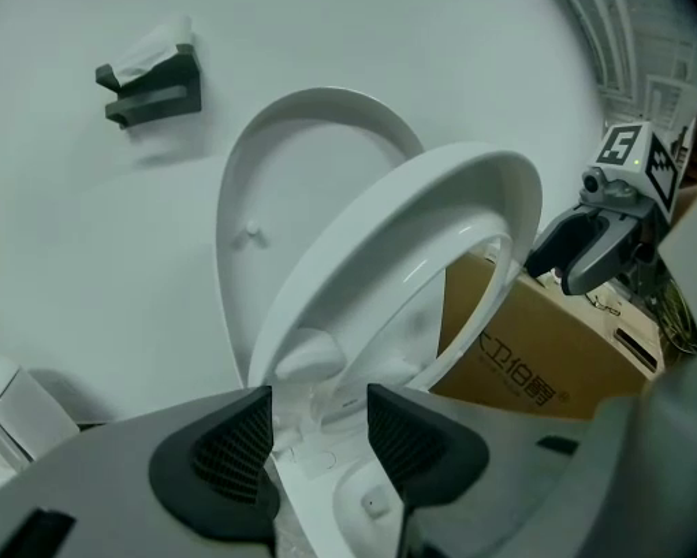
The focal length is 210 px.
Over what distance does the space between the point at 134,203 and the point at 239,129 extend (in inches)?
10.51

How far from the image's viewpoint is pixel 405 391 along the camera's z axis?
0.081 m

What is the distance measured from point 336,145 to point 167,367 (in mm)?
755

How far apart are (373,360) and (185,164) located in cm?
56.0

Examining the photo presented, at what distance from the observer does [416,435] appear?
0.059 m

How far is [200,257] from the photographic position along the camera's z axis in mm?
400

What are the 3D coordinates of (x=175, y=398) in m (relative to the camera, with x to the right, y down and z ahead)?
(-0.633, 0.449, 0.541)

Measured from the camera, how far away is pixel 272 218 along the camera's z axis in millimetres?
245

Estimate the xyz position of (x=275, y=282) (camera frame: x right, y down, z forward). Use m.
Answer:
(-0.100, 0.004, 0.271)

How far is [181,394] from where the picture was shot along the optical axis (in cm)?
54.3

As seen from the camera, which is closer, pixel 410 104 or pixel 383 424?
pixel 383 424

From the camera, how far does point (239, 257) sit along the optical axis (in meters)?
0.234

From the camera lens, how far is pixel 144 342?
0.408m

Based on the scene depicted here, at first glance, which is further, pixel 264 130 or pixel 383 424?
pixel 264 130

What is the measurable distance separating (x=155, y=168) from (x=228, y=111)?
18.6 cm

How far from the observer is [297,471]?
0.278 meters

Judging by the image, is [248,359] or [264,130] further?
[248,359]

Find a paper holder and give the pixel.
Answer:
(151,80)

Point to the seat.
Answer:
[432,250]
